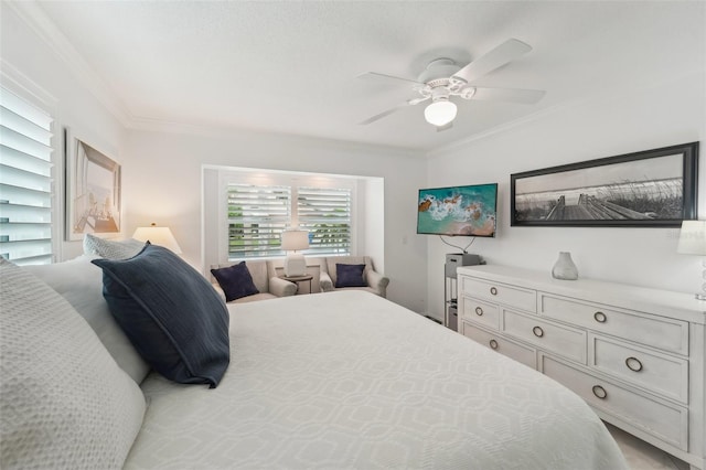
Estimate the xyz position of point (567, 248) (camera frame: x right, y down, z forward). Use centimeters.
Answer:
(197, 13, 279)

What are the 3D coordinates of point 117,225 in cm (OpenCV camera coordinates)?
(-216, -9, 278)

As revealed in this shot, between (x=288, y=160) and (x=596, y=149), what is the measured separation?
3.09 m

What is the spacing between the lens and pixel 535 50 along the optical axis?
6.08 feet

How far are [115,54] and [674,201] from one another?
3.85 metres

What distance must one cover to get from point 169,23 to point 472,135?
3140 millimetres

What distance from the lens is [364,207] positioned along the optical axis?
490 cm

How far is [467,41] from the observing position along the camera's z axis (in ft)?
5.76

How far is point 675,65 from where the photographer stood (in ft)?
6.62

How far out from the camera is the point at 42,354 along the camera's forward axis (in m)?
0.57

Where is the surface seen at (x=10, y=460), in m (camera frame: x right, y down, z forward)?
(-0.50, 0.33, 0.44)

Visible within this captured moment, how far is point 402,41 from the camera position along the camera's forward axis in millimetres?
1756

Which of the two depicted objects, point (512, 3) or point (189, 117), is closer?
point (512, 3)

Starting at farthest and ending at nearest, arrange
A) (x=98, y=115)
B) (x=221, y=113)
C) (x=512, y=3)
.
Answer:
1. (x=221, y=113)
2. (x=98, y=115)
3. (x=512, y=3)

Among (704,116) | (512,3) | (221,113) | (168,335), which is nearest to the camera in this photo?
(168,335)

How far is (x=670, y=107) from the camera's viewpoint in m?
2.17

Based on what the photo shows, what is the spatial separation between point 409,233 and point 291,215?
1.76 m

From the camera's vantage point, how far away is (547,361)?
2369 mm

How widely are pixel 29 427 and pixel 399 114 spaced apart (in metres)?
3.02

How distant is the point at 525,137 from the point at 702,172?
1.39 m

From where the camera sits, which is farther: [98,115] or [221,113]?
[221,113]

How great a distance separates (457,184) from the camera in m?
4.03

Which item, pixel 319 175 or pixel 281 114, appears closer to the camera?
pixel 281 114
